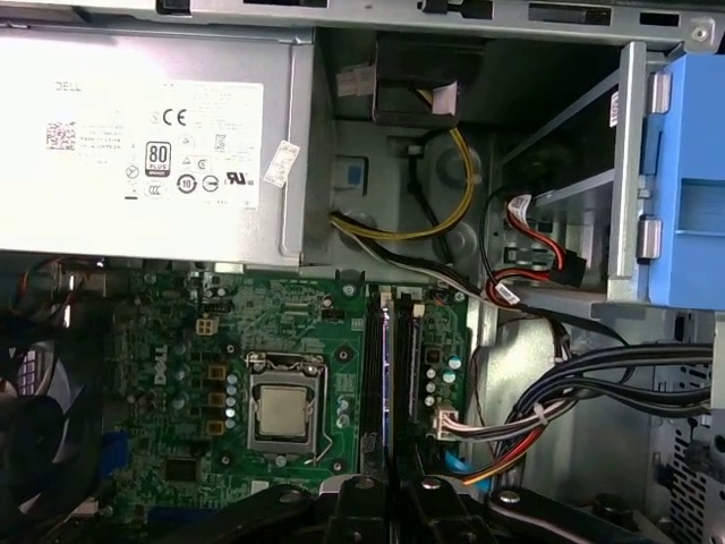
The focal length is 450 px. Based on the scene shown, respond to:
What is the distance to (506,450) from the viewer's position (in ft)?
0.823

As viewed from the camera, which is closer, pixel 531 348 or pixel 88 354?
pixel 88 354

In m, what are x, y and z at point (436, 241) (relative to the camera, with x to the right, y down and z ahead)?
(0.051, -0.025, 0.305)

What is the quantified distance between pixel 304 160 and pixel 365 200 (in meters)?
0.154

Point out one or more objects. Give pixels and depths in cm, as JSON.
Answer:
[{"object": "grey boxy power supply", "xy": [148, 136], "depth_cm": 15.3}, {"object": "square silver processor socket", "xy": [280, 410], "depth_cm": 29.1}]

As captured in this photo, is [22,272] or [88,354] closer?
[22,272]

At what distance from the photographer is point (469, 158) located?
0.788ft

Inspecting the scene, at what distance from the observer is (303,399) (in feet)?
0.956

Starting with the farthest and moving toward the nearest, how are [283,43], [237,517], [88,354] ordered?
[88,354]
[283,43]
[237,517]

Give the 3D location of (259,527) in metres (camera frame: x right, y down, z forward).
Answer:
(-0.022, 0.055, 0.099)

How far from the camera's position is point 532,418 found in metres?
0.243

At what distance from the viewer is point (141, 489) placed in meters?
0.299

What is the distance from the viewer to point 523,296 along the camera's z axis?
22.6cm

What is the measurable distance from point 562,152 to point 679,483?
9.82 inches

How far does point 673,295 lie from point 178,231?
0.165 meters

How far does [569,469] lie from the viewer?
12.56 inches

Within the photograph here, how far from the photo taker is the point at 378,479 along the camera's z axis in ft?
0.391

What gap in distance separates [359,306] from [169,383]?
13.7 cm
